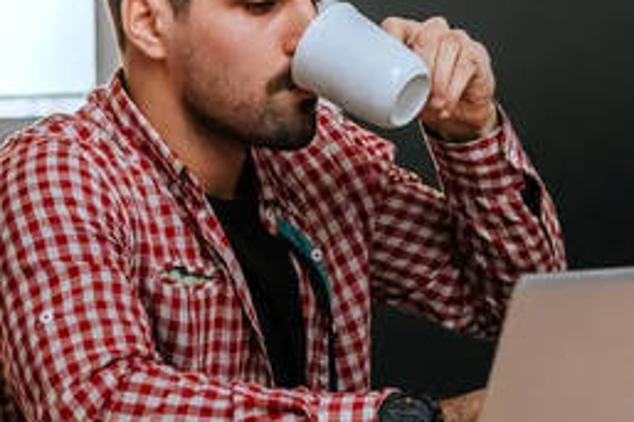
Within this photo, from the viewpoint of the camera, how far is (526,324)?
1036 millimetres

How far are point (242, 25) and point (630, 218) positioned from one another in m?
2.13

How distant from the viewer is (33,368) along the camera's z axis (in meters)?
1.43

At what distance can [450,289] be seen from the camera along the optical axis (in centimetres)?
211

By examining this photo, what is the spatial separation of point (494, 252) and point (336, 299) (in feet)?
0.59

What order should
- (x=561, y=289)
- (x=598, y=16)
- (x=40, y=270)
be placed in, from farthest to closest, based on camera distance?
(x=598, y=16) → (x=40, y=270) → (x=561, y=289)

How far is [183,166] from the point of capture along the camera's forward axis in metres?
1.76

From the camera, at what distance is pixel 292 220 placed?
194 cm

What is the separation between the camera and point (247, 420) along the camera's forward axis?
1327 mm

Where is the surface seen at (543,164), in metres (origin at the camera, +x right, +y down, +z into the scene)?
(0.45, -0.09, 3.77)

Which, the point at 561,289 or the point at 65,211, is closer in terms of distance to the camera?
the point at 561,289

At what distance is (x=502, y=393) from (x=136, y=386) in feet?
1.35

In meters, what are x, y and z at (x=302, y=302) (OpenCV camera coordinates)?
(-0.01, 0.09, 1.85)

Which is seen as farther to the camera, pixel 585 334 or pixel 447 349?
pixel 447 349

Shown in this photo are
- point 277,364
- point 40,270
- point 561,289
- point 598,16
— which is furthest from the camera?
point 598,16

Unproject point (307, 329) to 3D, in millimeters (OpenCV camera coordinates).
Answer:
(-10, 115, 1849)

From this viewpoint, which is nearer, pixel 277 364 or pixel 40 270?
pixel 40 270

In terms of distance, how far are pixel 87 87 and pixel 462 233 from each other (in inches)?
75.4

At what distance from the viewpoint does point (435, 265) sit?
2.09 metres

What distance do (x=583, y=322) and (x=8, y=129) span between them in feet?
9.54

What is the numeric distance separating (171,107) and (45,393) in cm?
50

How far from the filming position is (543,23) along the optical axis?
3.75 metres

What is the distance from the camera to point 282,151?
1.89m
